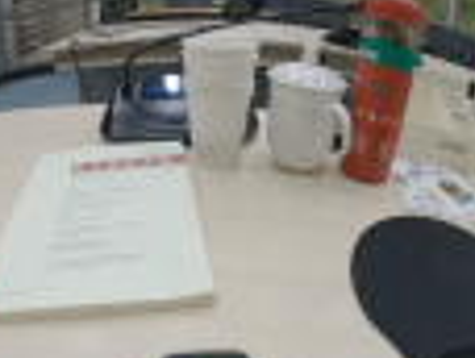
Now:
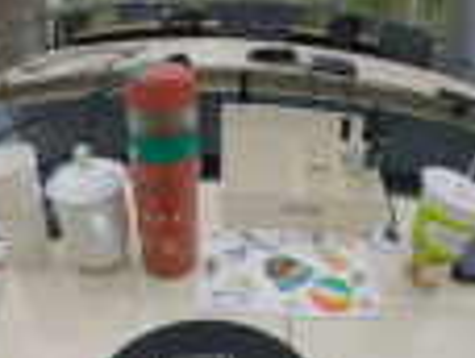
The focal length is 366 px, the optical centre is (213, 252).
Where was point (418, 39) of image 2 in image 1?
[462, 41]
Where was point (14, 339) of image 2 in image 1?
[233, 224]
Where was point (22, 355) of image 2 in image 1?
[252, 238]
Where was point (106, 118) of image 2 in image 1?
hidden
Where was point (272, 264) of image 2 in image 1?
[445, 184]
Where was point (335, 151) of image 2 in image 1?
[466, 106]
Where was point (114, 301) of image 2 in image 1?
[331, 197]
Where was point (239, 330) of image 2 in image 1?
[450, 226]
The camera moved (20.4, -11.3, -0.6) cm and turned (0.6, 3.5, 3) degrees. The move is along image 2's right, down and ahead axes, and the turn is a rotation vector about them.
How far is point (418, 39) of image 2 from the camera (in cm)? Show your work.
Same point in image 1: (462, 41)
Lens distortion: too large to triangulate
Depth ≈ 225.5 cm
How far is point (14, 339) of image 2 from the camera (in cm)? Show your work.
Same point in image 1: (233, 224)
Lens distortion: too large to triangulate
Depth ≈ 33.3 cm
